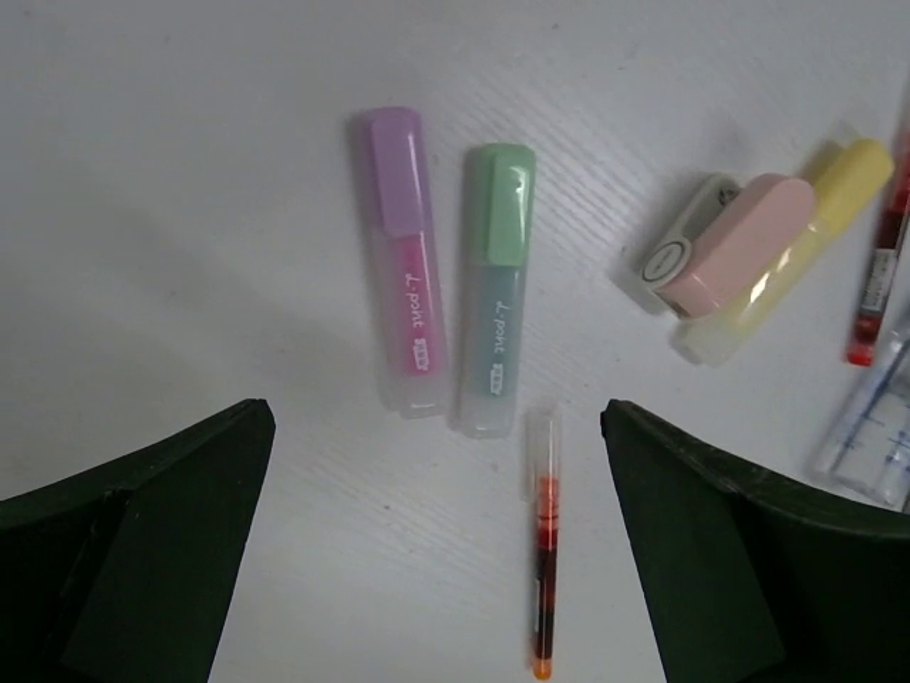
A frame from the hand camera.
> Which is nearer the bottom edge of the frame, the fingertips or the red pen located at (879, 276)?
the fingertips
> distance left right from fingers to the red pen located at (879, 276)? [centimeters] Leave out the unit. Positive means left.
-21.0
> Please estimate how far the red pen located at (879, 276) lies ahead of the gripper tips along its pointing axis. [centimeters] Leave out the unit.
11.3
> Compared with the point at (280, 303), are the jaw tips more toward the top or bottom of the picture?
bottom
